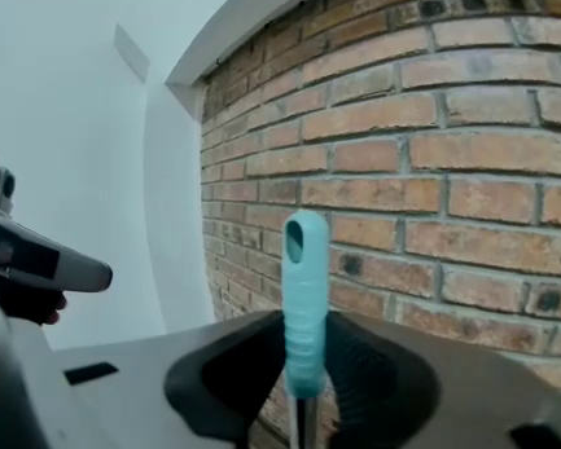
Tell me the distance from the viewpoint to the spot at (305,268).
96 mm.
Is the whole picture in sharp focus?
No, the black gripper fingers at the bottom look blurry, while the wall behind is clearer.
Give me the range from the camera to pixel (180,234).
671 mm.
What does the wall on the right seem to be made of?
It seems to be made of reddish-brown bricks with grey mortar between them.
Check whether pixel (435,215) lies at a greater depth than pixel (296,375). (yes/no)
Yes.
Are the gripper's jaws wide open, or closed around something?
They're closed around the object with the teal handle.
